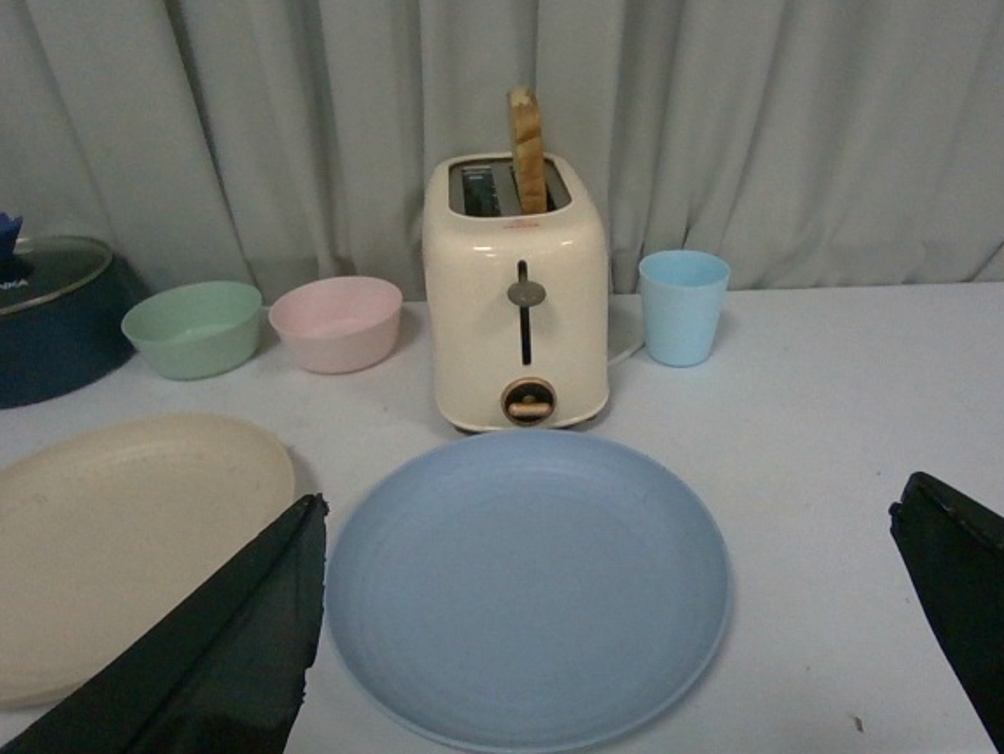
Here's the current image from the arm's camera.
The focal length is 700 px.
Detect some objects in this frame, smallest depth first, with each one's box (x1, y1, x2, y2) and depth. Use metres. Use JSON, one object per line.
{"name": "blue plate", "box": [326, 431, 731, 752], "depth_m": 0.403}
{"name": "cream toaster", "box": [422, 153, 610, 431], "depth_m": 0.446}
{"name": "bread slice", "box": [508, 86, 547, 216], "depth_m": 0.489}
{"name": "blue cup", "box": [640, 251, 731, 366], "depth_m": 0.574}
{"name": "pink bowl", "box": [270, 277, 403, 373], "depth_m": 0.677}
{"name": "green bowl", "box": [121, 281, 263, 381], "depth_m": 0.677}

